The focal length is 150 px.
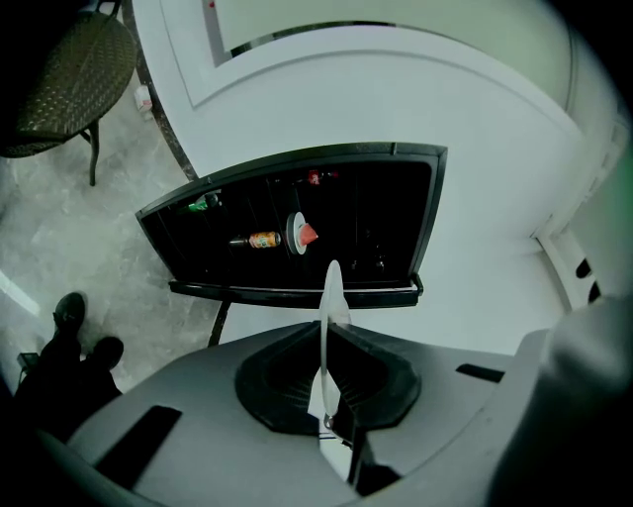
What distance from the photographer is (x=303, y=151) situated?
23.7 centimetres

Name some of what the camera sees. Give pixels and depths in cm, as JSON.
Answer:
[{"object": "small bottle", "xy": [260, 240], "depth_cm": 55.3}]

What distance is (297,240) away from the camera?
1.608ft

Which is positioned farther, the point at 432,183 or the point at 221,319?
the point at 221,319

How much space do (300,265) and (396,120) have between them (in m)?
0.656

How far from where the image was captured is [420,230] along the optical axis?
302mm

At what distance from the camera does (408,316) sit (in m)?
0.676

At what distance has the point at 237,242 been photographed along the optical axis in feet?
1.910

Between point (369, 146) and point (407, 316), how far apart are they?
783 mm

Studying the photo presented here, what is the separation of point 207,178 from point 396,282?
22.12 inches

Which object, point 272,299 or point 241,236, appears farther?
point 241,236

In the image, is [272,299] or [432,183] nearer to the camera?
[432,183]

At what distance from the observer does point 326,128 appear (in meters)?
0.439

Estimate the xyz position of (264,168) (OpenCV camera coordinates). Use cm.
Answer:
(-11.0, -16.1, 25.8)

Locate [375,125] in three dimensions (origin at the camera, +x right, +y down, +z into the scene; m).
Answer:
(0.193, -0.453, 0.423)

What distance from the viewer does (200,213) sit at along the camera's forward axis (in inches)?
20.47

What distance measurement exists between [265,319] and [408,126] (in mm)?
1129

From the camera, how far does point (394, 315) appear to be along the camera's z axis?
2.279ft
